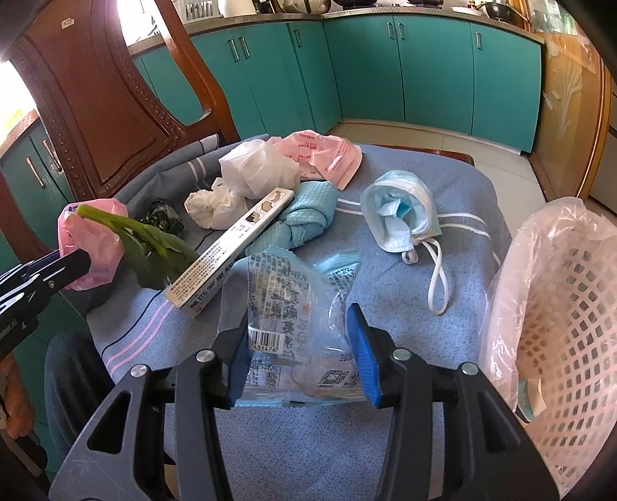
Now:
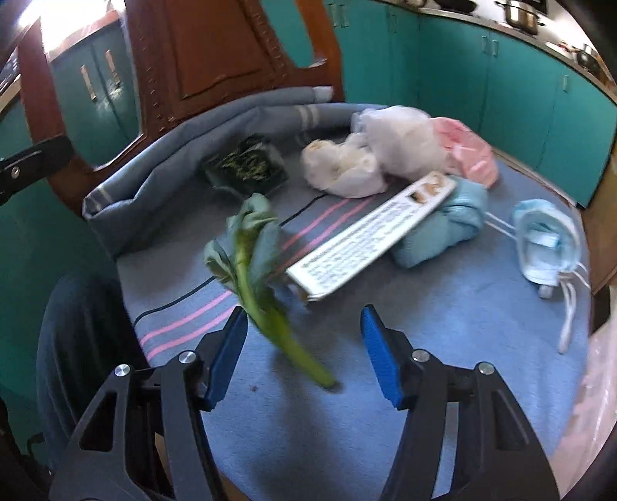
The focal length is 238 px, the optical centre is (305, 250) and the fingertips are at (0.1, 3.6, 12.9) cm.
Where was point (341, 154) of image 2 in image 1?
[212, 197]
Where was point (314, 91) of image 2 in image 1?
[202, 143]
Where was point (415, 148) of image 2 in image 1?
[254, 175]
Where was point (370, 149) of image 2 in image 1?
[228, 187]
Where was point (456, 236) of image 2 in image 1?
[298, 237]
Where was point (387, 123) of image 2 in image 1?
[231, 162]
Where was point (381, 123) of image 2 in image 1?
[228, 164]
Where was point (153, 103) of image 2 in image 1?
[82, 193]
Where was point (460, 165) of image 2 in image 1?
[316, 169]
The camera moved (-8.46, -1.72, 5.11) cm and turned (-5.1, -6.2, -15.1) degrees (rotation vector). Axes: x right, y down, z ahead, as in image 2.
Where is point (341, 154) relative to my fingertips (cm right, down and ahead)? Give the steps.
In image 1: (212, 197)
Lens distortion: too large to triangulate
Estimated depth ≈ 18.2 cm
Right of the camera ≈ 3.0 cm
Down from the camera ≈ -7.9 cm
From the fingertips = (right, down, depth) − fingertips = (3.0, -7.9, 18.2) − (0.1, 3.6, 12.9) = (2.9, -11.5, 5.3) cm
Between the fingers? no
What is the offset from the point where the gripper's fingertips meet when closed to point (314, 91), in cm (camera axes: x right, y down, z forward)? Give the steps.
In image 1: (202, 143)
Lens distortion: too large to triangulate
Estimated depth ≈ 25.3 cm
Right of the camera ≈ 1.1 cm
Down from the camera ≈ -20.2 cm
From the fingertips = (right, down, depth) − fingertips = (1.1, -20.2, 25.3) − (0.1, 3.6, 12.9) = (1.0, -23.8, 12.4) cm
Between the fingers? no
